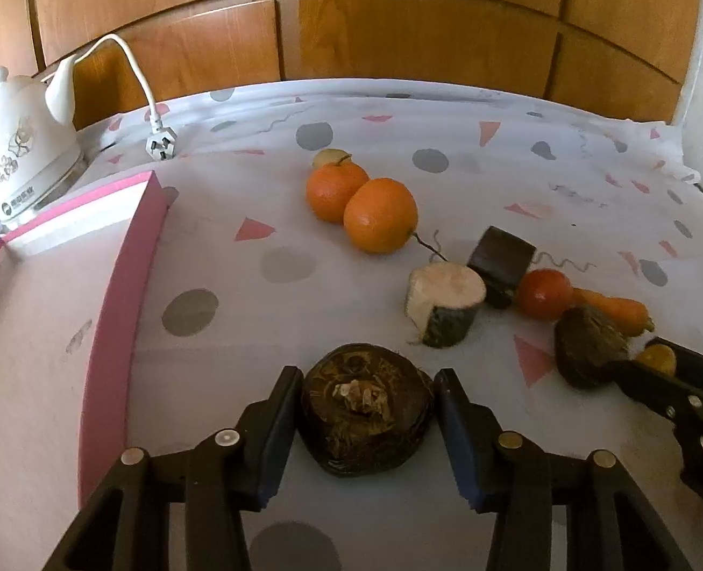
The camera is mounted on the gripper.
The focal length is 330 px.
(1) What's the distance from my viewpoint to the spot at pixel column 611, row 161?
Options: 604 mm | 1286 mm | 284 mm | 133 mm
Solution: 284 mm
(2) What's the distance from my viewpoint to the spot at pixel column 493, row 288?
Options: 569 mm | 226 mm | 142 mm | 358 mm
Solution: 142 mm
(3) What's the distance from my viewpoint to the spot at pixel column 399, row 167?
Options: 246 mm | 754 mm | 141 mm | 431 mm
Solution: 246 mm
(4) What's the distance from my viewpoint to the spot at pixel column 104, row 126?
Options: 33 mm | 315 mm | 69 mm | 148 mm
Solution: 315 mm
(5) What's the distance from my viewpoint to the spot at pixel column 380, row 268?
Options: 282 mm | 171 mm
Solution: 171 mm
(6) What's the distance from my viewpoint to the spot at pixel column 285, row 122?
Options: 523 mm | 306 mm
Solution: 306 mm
